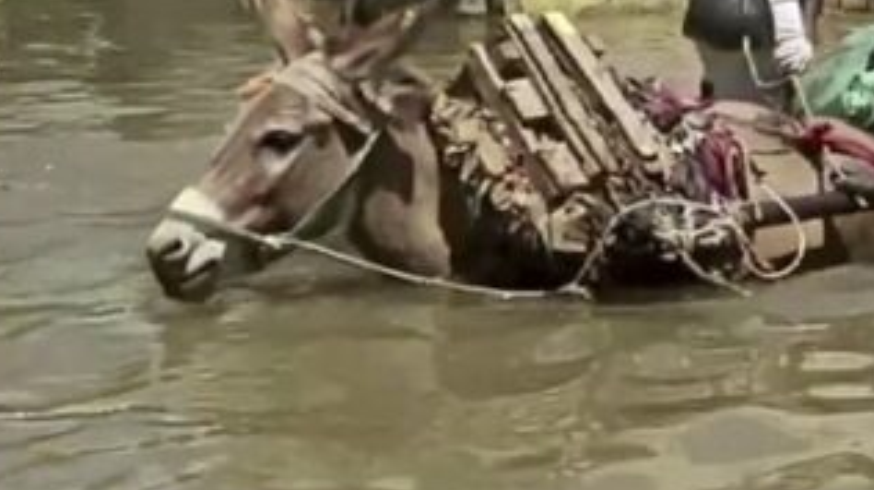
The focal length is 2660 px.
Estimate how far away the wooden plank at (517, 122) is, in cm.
632.0
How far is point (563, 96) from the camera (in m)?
6.289
